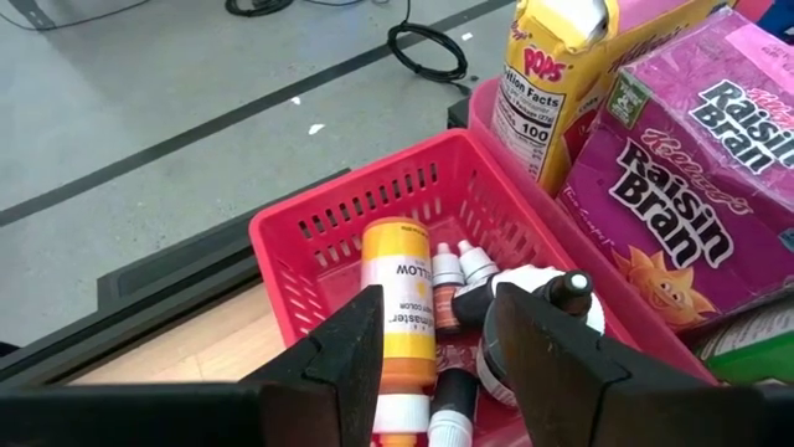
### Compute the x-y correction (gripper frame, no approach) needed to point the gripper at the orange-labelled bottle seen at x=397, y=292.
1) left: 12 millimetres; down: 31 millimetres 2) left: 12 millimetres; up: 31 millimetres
1) left: 12 millimetres; down: 31 millimetres

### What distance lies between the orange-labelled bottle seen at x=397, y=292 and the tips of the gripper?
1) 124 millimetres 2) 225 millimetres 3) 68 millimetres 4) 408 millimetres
3) 68 millimetres

